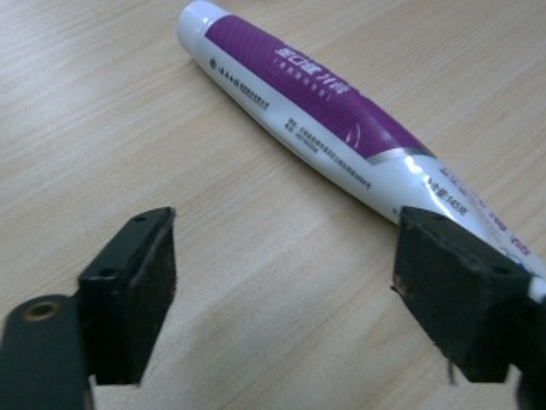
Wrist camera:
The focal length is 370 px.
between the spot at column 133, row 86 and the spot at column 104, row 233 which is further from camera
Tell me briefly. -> That would be the spot at column 133, row 86.
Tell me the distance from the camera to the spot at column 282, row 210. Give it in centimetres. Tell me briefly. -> Its depth is about 15.0 centimeters.
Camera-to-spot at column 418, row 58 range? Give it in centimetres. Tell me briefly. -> Approximately 20.1 centimeters.
